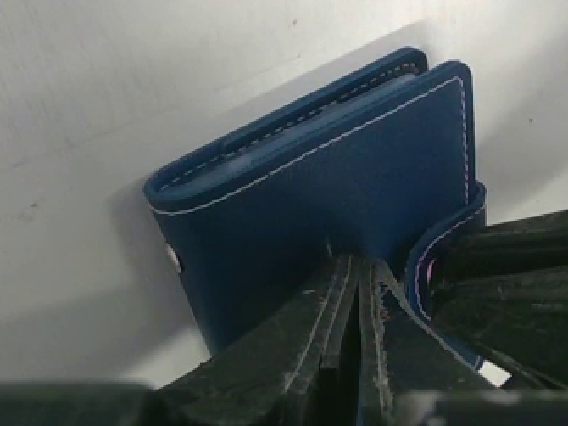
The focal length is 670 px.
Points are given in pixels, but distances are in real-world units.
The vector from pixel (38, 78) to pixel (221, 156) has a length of 0.04 metres.
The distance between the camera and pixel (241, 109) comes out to 0.14 metres.
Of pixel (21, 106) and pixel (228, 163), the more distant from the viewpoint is pixel (228, 163).
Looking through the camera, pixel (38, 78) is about 0.11 metres away.
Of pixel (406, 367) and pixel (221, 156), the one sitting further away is pixel (221, 156).
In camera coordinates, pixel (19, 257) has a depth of 0.12 metres.
